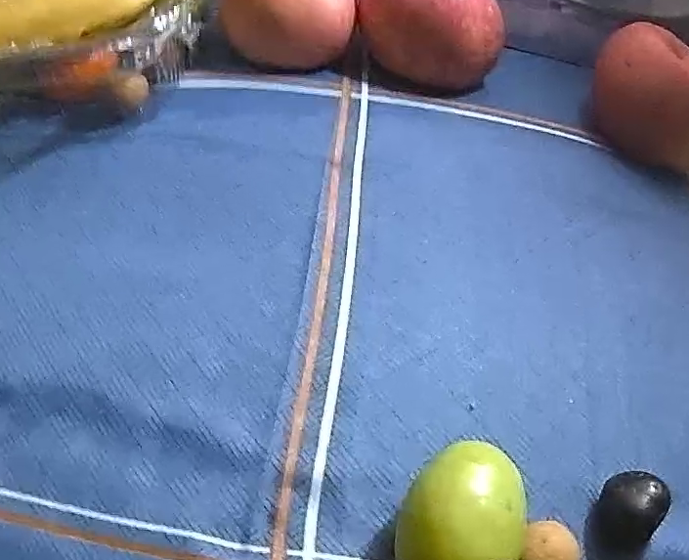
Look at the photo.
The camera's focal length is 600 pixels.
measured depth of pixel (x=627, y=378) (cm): 22.5
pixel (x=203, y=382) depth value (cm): 20.2
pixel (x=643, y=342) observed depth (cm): 23.6
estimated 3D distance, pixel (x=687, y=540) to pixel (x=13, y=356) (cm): 26.7
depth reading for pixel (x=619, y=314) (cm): 24.2
